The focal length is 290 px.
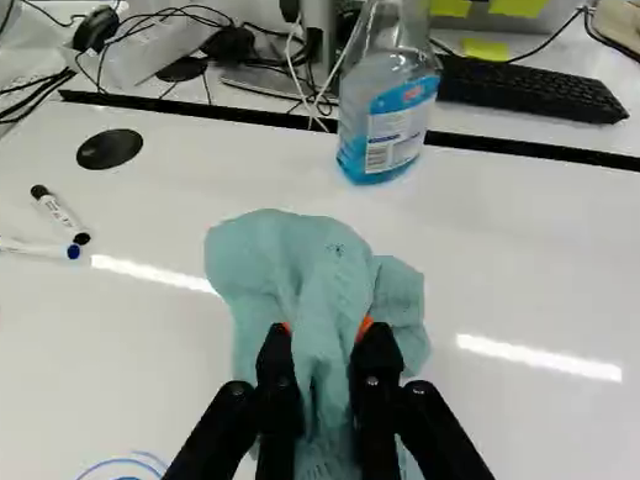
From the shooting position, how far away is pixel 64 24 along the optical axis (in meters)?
0.812

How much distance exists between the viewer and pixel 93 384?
0.242 m

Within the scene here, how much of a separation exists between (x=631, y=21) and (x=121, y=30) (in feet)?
3.281

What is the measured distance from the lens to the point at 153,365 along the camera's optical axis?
251 millimetres

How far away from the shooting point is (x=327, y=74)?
47.1 cm

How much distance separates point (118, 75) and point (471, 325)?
0.621 metres

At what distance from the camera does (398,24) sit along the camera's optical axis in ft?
0.874

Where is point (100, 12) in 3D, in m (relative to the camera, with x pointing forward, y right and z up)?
(0.532, -0.377, 0.388)

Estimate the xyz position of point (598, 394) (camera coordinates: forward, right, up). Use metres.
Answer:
(0.228, 0.235, -0.129)

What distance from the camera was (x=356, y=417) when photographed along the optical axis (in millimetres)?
109

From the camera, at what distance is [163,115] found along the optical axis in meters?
0.479

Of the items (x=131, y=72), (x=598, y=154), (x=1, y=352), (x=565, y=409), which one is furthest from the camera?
(x=131, y=72)

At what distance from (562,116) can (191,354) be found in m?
0.591

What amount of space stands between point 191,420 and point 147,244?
0.195 metres

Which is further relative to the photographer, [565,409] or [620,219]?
[620,219]

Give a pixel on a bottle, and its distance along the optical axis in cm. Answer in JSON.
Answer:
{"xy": [389, 104], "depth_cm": 30.0}

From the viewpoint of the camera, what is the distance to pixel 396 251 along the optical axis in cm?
32.2

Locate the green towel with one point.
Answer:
(322, 277)

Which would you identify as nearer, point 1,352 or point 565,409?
point 565,409
